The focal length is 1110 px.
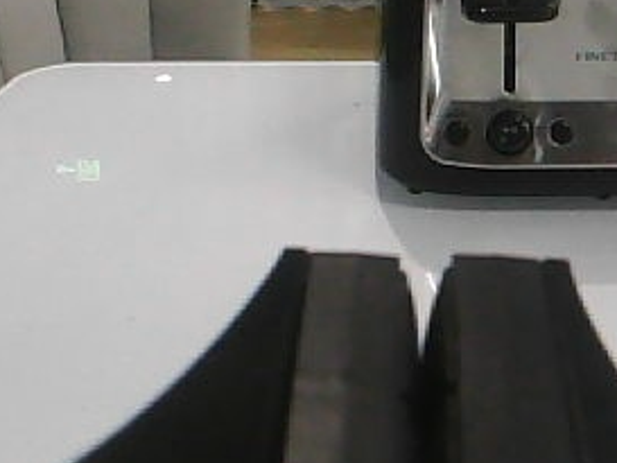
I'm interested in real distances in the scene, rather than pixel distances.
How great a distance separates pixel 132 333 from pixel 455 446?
462mm

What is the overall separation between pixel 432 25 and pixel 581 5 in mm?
84

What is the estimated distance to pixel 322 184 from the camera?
68.9 centimetres

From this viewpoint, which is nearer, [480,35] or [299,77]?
[480,35]

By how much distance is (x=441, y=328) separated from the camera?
4.12 inches

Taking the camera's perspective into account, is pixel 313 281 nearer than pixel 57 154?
Yes

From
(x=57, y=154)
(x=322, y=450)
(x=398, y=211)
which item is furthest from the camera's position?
(x=57, y=154)

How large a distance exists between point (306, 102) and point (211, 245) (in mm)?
243

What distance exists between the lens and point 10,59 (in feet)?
4.817

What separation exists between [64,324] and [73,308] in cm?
1.5

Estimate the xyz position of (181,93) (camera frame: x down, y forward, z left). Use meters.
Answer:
(-0.106, 0.861, 0.097)

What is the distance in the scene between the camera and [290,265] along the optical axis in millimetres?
116

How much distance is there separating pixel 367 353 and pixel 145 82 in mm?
816

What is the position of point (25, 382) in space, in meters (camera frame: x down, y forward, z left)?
(0.063, 0.507, 0.120)

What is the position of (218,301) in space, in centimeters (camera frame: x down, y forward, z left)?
(3.3, 56.1, 4.4)

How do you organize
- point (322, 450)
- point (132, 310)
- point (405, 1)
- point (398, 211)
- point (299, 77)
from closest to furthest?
1. point (322, 450)
2. point (132, 310)
3. point (405, 1)
4. point (398, 211)
5. point (299, 77)

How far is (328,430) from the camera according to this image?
0.294 feet

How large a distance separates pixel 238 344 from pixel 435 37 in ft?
1.717

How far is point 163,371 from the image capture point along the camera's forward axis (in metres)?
0.507

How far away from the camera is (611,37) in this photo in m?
0.598

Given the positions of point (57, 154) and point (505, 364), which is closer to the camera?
point (505, 364)

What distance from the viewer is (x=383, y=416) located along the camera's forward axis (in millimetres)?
92

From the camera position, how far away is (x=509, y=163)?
624 mm
